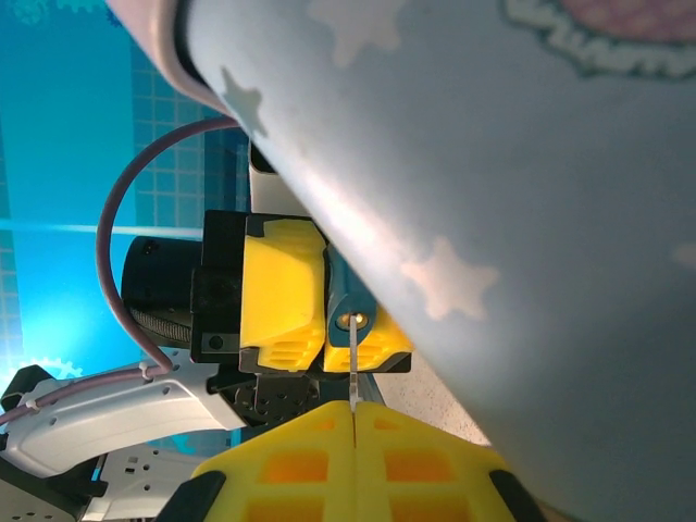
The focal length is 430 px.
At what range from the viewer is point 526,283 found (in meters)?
0.038

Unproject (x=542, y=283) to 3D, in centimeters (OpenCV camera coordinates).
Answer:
(1.7, 0.2, 3.8)

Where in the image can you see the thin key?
(355, 368)

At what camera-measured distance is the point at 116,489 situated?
38.7 centimetres

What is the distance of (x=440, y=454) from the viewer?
71 mm

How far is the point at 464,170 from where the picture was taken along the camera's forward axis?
0.039m

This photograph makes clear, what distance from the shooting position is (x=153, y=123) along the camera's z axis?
67.8cm

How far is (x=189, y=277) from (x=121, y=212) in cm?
54.2

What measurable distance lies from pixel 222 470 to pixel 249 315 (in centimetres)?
6.4

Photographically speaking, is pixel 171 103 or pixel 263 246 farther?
pixel 171 103

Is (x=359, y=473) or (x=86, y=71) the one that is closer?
(x=359, y=473)

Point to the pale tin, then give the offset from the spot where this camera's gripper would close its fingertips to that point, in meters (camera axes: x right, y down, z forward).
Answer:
[522, 196], offset (0.014, -0.041, -0.056)

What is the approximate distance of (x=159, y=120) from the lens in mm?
678

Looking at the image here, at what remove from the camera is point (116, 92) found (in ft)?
2.163

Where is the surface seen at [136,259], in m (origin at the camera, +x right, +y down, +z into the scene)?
(-0.125, -0.004, 0.248)

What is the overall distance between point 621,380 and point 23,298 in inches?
34.46

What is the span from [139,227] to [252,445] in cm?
72.7

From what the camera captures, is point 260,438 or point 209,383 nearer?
point 260,438

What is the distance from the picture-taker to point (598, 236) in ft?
0.118
